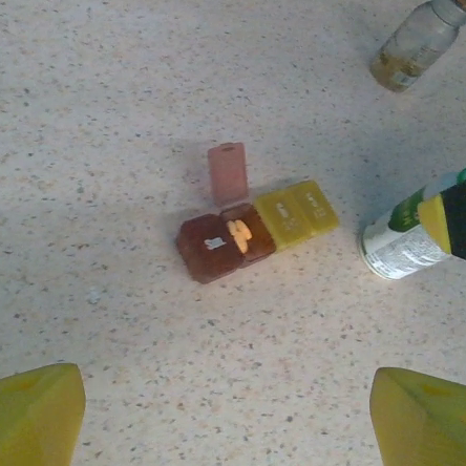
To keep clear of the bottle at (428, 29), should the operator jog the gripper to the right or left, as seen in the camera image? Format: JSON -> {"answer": "left"}
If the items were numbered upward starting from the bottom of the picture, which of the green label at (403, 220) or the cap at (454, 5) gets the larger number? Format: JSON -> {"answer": "the cap"}
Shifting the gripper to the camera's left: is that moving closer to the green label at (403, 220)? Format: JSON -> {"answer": "no"}
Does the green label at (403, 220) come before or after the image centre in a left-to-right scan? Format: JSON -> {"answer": "after"}
